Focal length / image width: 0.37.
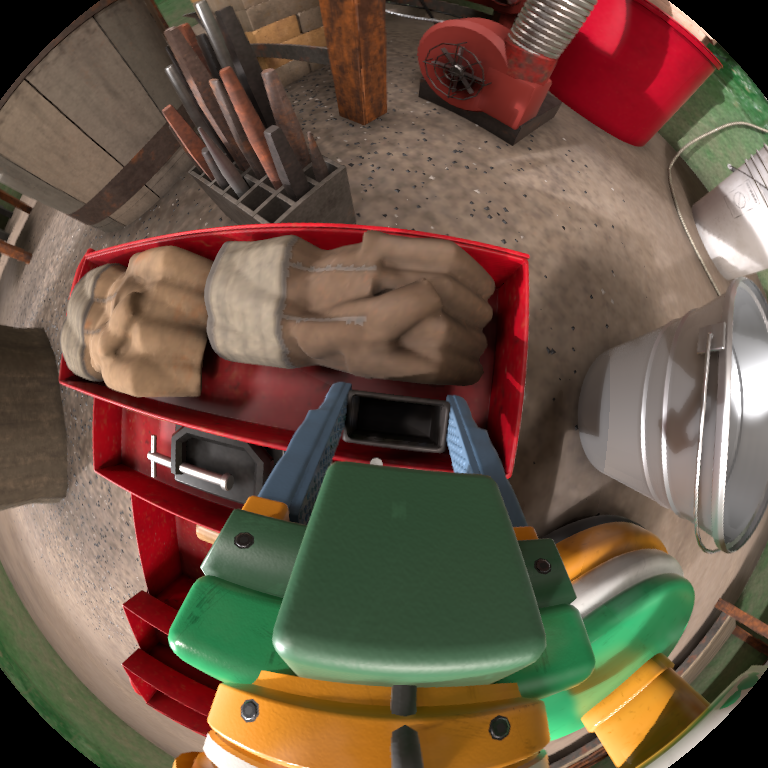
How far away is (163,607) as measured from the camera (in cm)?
22.8

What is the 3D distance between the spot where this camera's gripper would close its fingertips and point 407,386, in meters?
0.027

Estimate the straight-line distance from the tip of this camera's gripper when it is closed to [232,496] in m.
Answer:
0.171

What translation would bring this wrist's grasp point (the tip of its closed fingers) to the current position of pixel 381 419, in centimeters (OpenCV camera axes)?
(-1.0, 1.3, 1.9)

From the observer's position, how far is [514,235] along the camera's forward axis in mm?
366

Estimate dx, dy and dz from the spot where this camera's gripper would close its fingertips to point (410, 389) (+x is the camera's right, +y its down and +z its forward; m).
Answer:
(0.009, -0.007, 0.024)

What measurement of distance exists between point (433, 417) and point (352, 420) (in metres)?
0.055

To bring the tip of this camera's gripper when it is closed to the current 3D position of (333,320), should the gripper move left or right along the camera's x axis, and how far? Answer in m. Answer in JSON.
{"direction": "left", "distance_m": 0.033}

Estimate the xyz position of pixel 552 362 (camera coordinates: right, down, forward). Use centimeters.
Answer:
(23.7, -3.0, 35.6)

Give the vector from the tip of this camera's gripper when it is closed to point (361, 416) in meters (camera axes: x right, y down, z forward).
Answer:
(-0.023, 0.011, 0.019)

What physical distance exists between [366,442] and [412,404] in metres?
0.051

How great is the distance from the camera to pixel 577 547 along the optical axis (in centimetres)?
25.7

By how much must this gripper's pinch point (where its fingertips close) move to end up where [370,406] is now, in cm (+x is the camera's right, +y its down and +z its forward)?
(-1.7, 0.4, 2.0)

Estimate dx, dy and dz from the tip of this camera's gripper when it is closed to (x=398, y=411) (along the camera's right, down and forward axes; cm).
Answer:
(0.1, 0.7, 1.9)

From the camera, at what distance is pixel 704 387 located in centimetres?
11.6

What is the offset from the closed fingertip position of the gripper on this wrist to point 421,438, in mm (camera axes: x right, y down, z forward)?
(16, 24, 13)

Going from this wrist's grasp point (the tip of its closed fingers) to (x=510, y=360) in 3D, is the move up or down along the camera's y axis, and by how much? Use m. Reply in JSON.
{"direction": "up", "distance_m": 0.025}

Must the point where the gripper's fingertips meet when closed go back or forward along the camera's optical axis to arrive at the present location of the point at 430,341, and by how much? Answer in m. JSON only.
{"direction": "back", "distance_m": 0.032}

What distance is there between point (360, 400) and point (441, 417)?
0.188 feet

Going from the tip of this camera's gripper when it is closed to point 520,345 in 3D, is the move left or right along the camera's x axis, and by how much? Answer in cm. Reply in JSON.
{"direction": "right", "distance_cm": 6.9}
